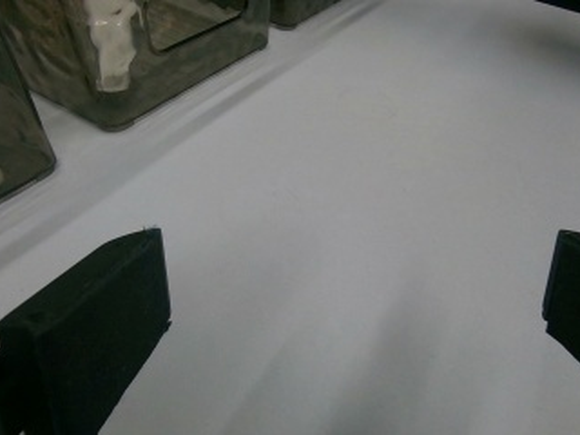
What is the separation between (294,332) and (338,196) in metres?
0.078

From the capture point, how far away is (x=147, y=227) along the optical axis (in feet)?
0.586

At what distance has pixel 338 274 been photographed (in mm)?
169

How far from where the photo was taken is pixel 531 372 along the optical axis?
14.4cm

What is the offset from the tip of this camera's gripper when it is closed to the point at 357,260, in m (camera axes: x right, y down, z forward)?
(0.012, 0.011, 0.062)

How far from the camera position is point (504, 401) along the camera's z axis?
13.6cm

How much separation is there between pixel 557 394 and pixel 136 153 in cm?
21.7

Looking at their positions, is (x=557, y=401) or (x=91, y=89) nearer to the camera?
(x=557, y=401)

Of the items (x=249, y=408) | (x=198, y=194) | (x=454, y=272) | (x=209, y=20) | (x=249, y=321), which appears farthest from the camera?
(x=209, y=20)

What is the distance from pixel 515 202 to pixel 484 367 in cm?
10.4

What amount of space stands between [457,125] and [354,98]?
0.233 feet

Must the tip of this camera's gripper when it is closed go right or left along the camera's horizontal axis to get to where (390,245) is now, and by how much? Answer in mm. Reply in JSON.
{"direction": "right", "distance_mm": 29}

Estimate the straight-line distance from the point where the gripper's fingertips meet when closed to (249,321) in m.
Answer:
0.061

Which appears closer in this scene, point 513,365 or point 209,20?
point 513,365

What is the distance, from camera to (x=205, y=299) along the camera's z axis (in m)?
0.156

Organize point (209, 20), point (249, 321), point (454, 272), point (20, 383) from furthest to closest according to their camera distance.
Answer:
point (209, 20) → point (454, 272) → point (249, 321) → point (20, 383)

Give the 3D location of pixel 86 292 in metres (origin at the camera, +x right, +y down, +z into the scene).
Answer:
(-0.032, 0.012, 0.065)

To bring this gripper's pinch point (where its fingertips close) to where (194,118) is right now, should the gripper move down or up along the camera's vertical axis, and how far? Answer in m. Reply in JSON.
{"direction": "up", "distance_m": 0.065}

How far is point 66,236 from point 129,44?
0.322 feet

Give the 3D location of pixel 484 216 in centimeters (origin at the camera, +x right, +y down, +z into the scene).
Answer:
(10.2, 0.0, 19.9)

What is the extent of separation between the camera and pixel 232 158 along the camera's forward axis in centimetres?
21.4

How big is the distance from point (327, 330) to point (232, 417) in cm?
4.5

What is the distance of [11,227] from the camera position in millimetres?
174

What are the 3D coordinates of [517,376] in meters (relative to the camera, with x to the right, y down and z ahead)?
(0.086, 0.060, 0.142)

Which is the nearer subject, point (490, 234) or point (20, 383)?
point (20, 383)

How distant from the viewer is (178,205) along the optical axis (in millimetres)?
188

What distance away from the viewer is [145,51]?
0.685 ft
